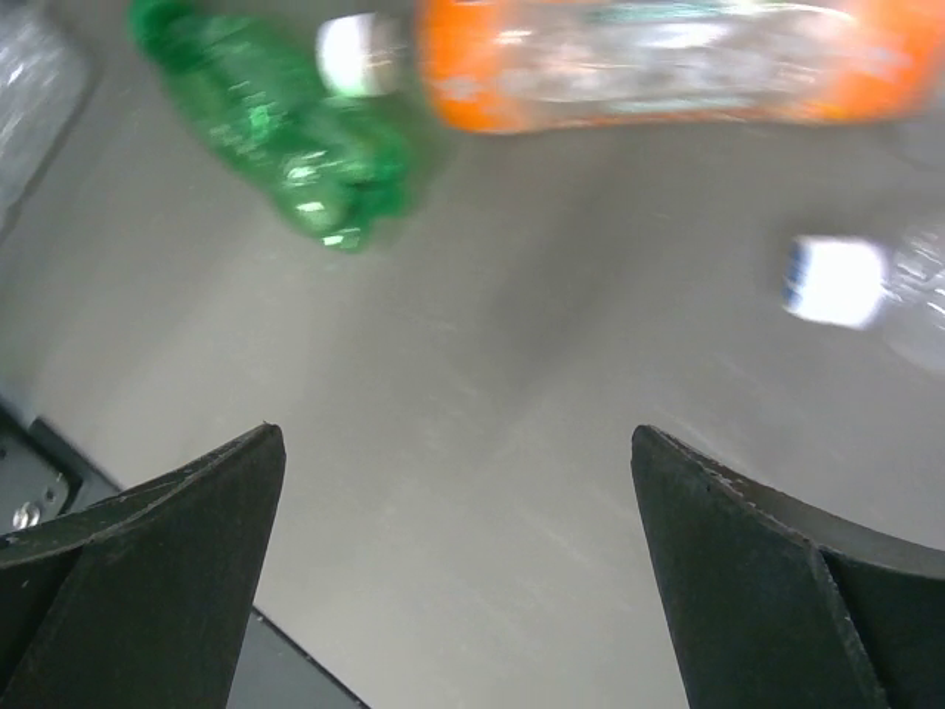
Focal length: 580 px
Distance, please: fingertips to the green bottle at pixel <330, 161>.
=> The fingertips are 0.136 m from the green bottle at pixel <330, 161>.
Distance, please: fingertips to the orange plastic bottle at pixel <504, 65>.
=> approx 0.134 m
